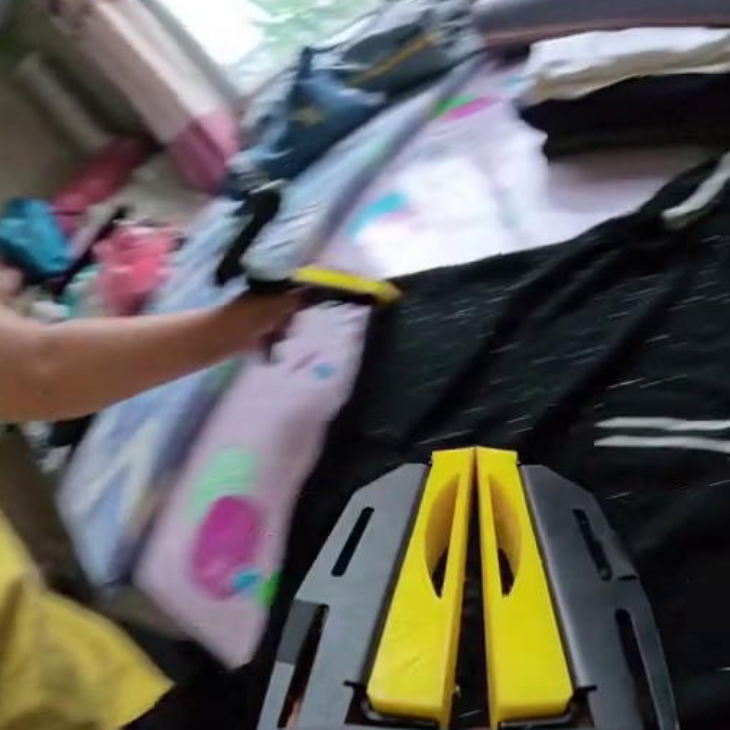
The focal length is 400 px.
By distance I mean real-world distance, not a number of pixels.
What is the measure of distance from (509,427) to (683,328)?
0.168 meters

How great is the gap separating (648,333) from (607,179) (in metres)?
0.278

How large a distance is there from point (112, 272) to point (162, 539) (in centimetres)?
111.6

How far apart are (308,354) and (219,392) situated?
7.04 inches

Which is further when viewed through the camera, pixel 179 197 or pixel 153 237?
pixel 179 197

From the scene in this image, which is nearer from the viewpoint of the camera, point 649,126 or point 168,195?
point 649,126

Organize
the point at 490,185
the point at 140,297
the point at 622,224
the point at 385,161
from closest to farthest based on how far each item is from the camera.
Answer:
the point at 622,224, the point at 490,185, the point at 385,161, the point at 140,297

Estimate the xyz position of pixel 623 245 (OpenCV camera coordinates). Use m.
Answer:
(0.252, -0.135, 0.353)

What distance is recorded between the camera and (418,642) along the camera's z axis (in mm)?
58

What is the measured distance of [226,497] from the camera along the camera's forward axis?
0.483 meters

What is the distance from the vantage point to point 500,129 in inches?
27.75

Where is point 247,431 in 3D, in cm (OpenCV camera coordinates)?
(-16.0, 8.4, 54.1)

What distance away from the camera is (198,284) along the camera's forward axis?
987mm

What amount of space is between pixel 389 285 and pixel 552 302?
23.1cm

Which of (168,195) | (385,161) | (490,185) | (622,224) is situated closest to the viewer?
(622,224)

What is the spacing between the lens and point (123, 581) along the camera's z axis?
500 mm

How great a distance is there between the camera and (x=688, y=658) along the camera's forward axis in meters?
0.134

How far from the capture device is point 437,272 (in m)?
0.496

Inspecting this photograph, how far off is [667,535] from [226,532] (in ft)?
1.478

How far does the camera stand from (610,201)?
410mm

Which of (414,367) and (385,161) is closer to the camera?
(414,367)

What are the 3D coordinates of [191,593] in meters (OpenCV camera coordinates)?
(-0.224, 0.259, 0.425)

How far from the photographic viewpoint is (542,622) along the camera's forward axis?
5.6 cm
